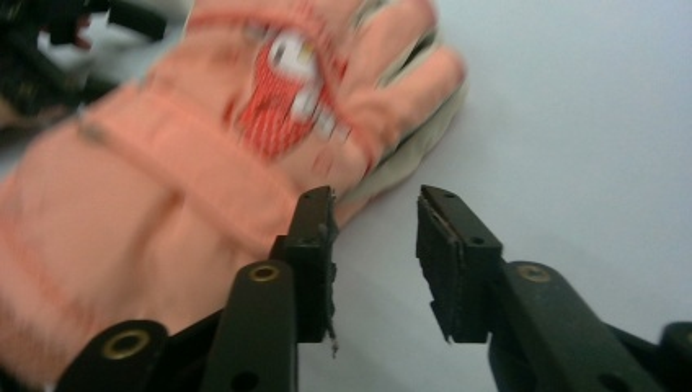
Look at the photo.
### Check whether the distance from the camera to the surface at 454,110 exceeds 100 mm. Reply YES or NO.
YES.

### What depth does the camera see the surface at 534,28 at? (in mm) Use a full sentence.
By my estimate, the surface at 534,28 is 232 mm from the camera.

### Please tell me the depth of the surface at 227,240 as seen from the camera. (in mm) Use a full sentence.
The surface at 227,240 is at a depth of 134 mm.

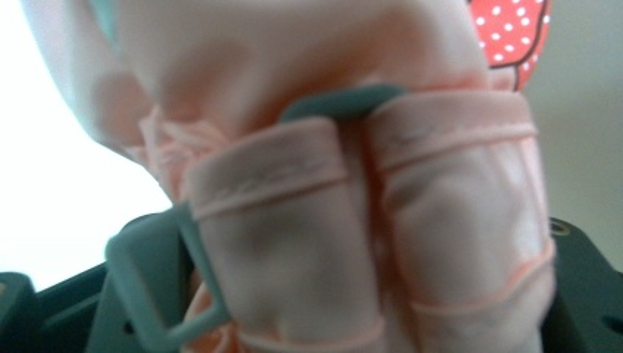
### Check whether the distance from the camera to the surface at 2,178 exceeds 80 mm. Reply YES or NO.
YES.

### What depth does the camera see the surface at 28,143 at? (in mm) Use a full sentence.
By my estimate, the surface at 28,143 is 146 mm from the camera.

### Please tell me the depth of the surface at 3,165 as seen from the camera. (in mm) Use a full sentence.
The surface at 3,165 is at a depth of 143 mm.

